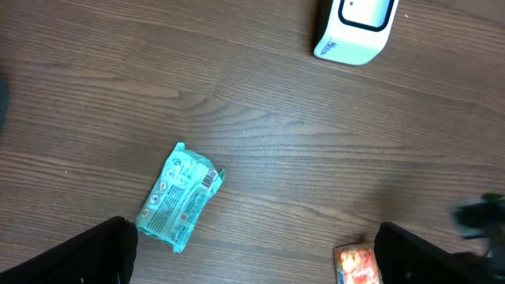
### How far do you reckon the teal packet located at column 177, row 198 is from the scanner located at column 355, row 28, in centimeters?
31.9 cm.

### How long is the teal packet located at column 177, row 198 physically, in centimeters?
11.5 cm.

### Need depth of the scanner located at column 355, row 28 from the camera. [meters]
0.333 m.

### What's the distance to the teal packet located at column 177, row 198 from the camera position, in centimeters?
32.7 cm.

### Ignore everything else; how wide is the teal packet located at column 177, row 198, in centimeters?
6.8 cm.

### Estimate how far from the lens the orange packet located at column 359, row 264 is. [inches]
14.4 in.

